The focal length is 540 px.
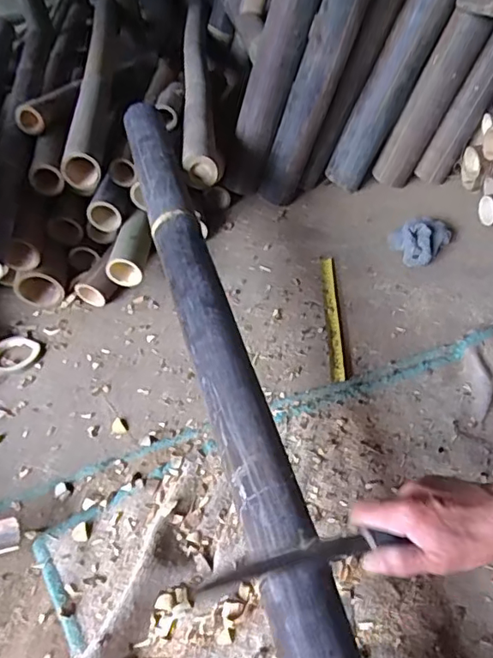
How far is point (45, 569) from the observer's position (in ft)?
2.037

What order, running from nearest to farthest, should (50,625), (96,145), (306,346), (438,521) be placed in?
1. (438,521)
2. (50,625)
3. (306,346)
4. (96,145)

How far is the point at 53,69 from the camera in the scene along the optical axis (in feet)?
4.908

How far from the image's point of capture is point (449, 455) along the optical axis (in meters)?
0.647

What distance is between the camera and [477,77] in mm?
950

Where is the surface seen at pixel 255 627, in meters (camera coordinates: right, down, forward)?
(0.012, 0.307, 0.537)

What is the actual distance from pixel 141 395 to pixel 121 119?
48.9 cm

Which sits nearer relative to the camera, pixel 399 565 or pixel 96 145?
pixel 399 565

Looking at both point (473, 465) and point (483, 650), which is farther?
point (473, 465)

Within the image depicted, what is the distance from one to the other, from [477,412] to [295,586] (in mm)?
386

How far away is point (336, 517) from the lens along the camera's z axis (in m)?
0.612

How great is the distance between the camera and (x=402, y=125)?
3.373ft

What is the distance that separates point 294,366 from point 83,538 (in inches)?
14.00

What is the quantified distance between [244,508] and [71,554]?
0.803ft

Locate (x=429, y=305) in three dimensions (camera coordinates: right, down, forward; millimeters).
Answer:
(301, -35, 851)

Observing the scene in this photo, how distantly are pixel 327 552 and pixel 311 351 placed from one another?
407 mm

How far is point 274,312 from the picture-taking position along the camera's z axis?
892mm

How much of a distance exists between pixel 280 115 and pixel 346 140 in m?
0.140

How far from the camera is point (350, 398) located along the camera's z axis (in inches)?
29.02

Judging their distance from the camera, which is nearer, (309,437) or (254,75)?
(309,437)

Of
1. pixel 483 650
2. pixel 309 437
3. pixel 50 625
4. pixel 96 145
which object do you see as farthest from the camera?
pixel 96 145

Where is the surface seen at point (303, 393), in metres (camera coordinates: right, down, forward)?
(0.085, 0.094, 0.758)

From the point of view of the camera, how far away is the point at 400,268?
93.5 centimetres
